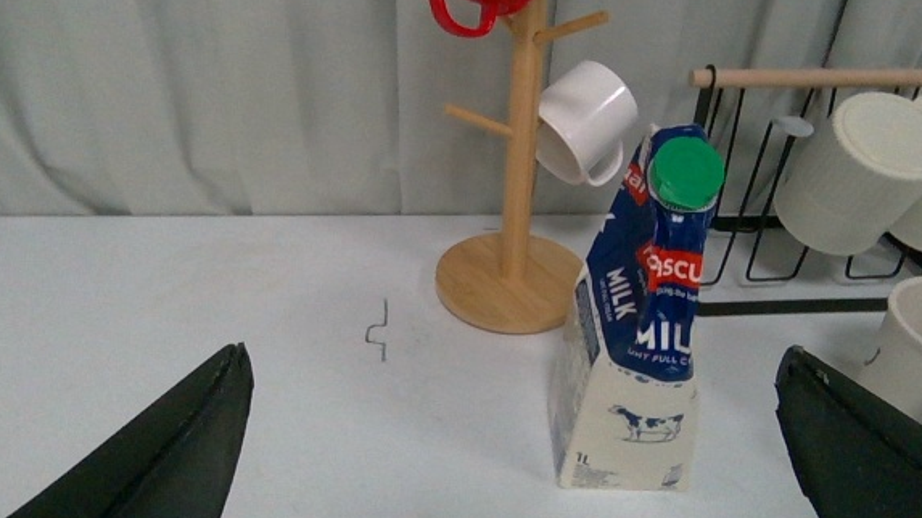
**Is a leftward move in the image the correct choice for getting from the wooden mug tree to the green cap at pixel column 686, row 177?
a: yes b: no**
b

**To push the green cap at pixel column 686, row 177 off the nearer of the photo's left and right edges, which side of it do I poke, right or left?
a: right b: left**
b

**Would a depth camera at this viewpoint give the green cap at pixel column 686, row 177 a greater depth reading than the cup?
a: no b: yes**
a

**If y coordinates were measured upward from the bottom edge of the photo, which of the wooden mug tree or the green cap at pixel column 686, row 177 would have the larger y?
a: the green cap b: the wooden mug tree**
a

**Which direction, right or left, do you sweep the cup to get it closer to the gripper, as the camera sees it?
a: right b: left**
b

